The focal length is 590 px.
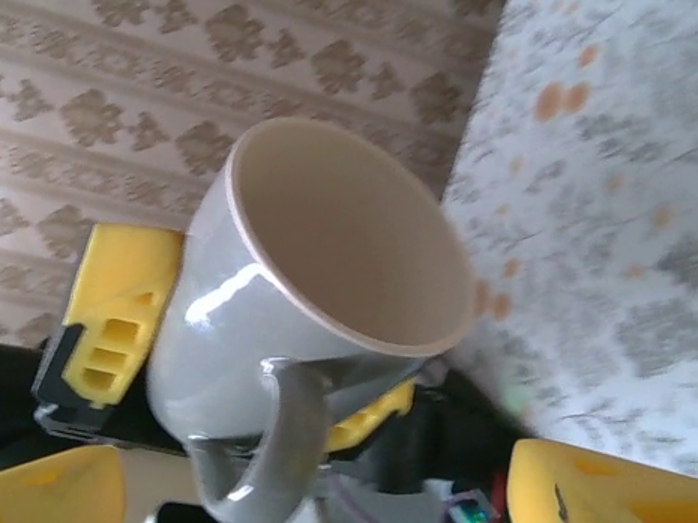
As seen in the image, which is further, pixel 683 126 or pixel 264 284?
pixel 683 126

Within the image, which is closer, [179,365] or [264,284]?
[264,284]

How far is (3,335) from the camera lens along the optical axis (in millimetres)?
696

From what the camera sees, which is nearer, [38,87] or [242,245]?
[242,245]

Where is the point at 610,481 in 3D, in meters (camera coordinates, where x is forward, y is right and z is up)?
(0.078, 0.033, -0.028)

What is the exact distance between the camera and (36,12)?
0.614m

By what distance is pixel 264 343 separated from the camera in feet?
0.463

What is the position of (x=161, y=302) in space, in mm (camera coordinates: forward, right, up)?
(166, -54, -12)

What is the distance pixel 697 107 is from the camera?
1.349 feet

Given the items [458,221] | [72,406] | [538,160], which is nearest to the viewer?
[72,406]

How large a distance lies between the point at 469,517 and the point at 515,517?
0.504 metres

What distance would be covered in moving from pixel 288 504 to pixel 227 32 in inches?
25.54

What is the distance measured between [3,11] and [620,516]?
2.419 feet

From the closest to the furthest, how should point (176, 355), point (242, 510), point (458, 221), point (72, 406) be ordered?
1. point (242, 510)
2. point (176, 355)
3. point (72, 406)
4. point (458, 221)

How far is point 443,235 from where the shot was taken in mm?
180

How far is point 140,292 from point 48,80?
0.589 meters

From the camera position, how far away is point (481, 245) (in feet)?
2.061

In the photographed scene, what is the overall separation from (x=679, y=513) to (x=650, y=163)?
420 mm

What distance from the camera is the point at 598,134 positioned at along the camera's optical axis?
0.497 meters

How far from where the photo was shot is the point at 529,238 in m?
0.556

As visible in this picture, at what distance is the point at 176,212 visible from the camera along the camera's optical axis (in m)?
0.716

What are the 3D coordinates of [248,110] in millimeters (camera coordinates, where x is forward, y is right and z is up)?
(707, -123, 185)

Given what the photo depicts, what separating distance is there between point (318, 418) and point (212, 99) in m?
0.624
